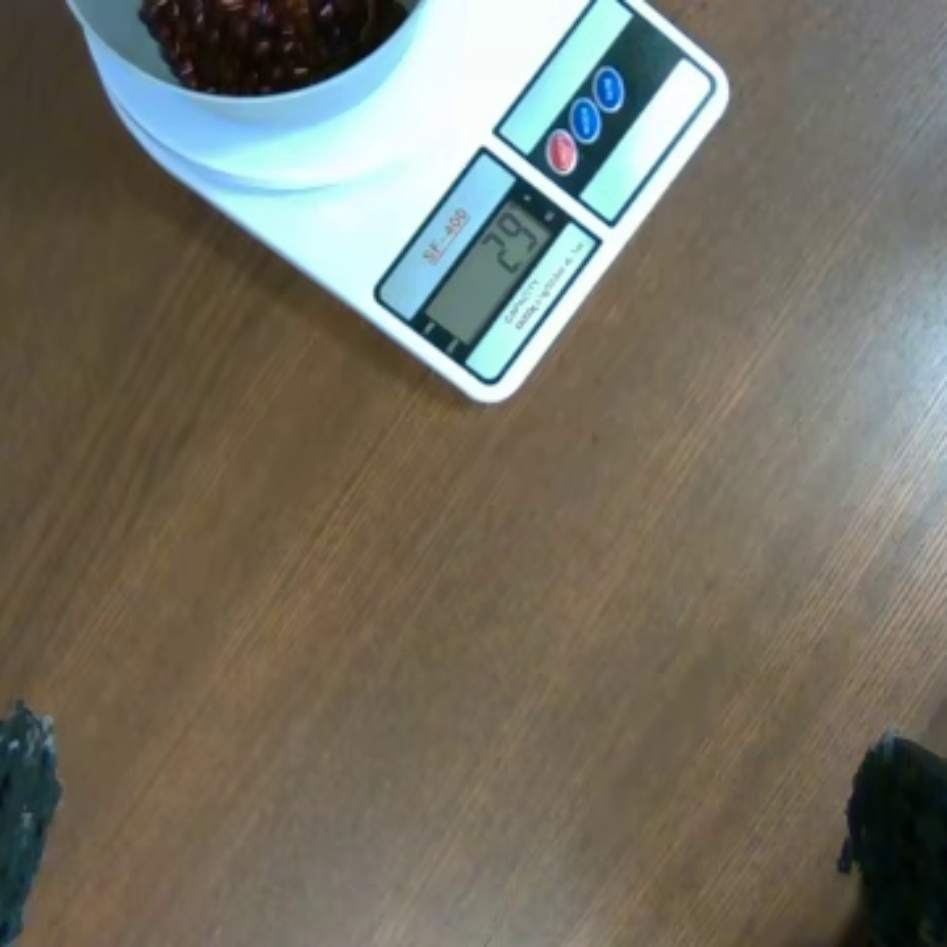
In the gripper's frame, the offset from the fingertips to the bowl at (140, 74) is 9 centimetres left, 7 centimetres up and 20 centimetres forward.
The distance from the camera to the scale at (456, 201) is 31 centimetres.
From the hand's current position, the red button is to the right.
